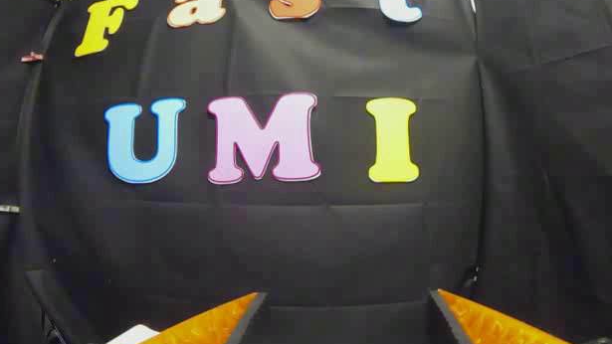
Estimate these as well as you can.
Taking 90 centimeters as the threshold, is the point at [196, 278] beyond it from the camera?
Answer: Yes
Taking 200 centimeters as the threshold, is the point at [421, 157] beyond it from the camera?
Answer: No
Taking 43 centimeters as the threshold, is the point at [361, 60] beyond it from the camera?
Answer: Yes
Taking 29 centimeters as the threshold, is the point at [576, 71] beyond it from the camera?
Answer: Yes
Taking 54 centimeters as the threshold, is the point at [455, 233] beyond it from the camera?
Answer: Yes
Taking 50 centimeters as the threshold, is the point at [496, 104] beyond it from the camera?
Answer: Yes
